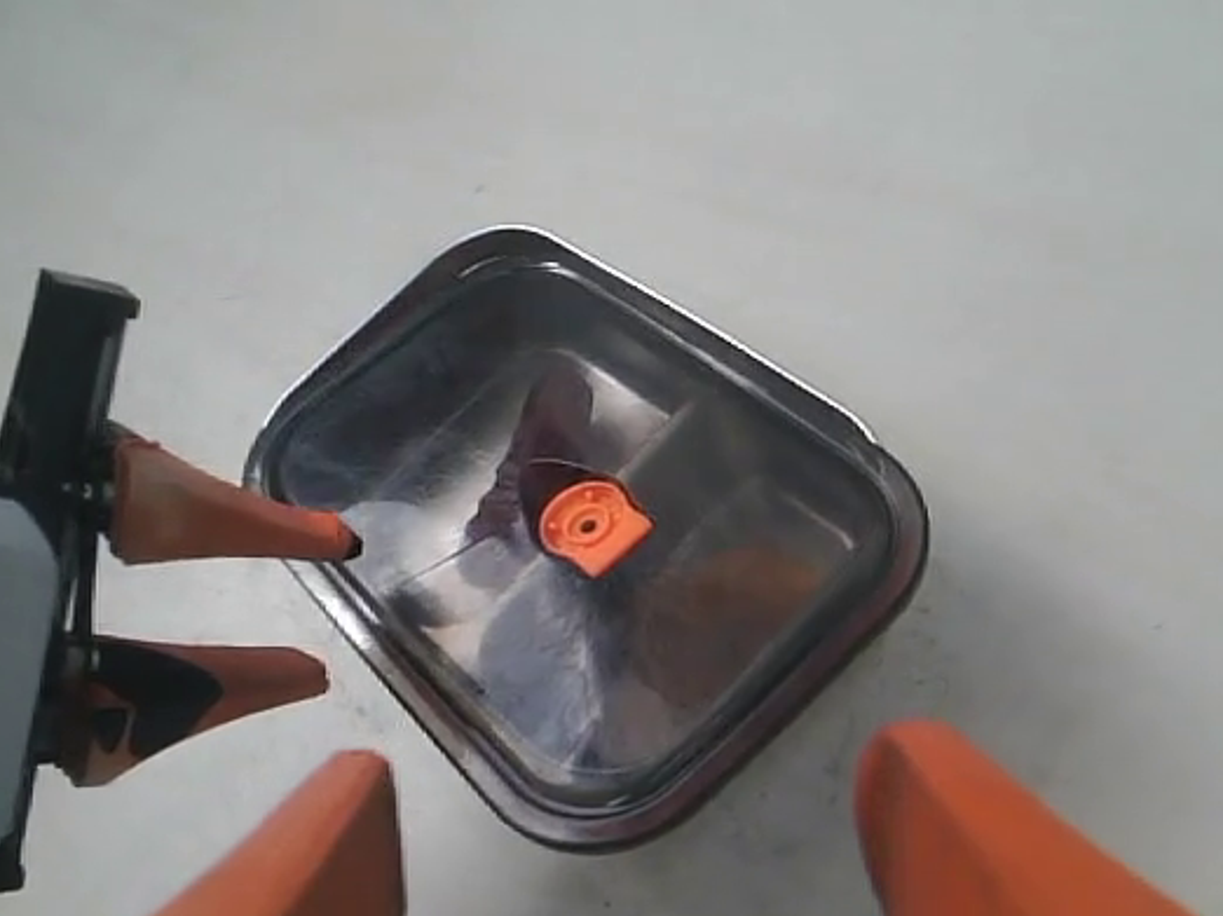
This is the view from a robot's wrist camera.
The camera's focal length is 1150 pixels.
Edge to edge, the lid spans 16.5 centimetres.
